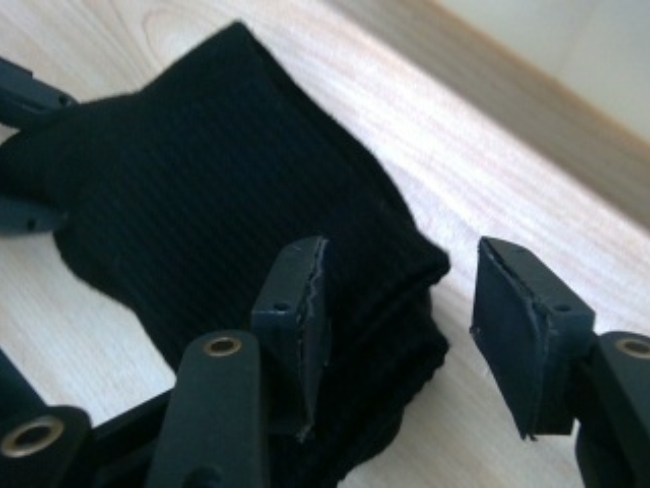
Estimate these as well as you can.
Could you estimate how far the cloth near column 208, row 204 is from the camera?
4.7 inches.
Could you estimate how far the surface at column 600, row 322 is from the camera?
5.0 inches.
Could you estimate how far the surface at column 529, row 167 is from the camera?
5.6 inches.
